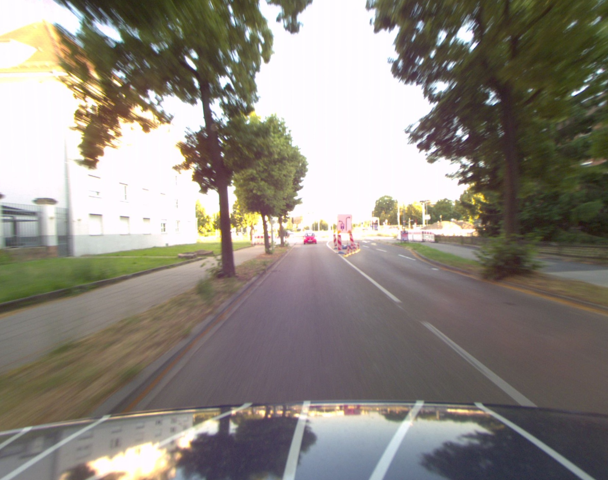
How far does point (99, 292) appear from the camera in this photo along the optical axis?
9504 millimetres

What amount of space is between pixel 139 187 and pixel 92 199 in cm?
669

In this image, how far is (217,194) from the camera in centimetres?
1020

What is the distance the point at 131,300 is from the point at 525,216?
2054 cm

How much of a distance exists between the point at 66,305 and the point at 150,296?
1803 millimetres

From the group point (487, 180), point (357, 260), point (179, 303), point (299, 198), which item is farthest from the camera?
point (299, 198)

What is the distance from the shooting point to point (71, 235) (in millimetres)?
21411

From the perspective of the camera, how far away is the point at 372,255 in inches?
801

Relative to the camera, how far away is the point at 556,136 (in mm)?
19865

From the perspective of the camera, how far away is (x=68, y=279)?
10.1m

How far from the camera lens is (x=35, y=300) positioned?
759cm

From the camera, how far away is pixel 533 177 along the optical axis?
10085 millimetres

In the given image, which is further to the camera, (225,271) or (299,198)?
(299,198)

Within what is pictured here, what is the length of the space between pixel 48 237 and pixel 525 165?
23565mm

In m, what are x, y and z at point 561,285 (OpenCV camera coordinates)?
(6.39, 1.12, 8.23)

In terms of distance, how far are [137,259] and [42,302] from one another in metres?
11.7

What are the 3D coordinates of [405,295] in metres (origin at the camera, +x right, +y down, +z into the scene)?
(2.51, 1.36, 8.27)

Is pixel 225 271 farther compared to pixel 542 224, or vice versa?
pixel 542 224

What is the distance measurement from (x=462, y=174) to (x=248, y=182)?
461 inches

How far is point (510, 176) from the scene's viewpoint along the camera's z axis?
9111 mm

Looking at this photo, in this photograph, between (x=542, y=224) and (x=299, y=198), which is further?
(x=299, y=198)

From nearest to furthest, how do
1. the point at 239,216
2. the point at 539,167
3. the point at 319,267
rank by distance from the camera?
the point at 539,167
the point at 319,267
the point at 239,216

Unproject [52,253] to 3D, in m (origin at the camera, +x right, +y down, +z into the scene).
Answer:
(-14.58, 0.74, 19.52)
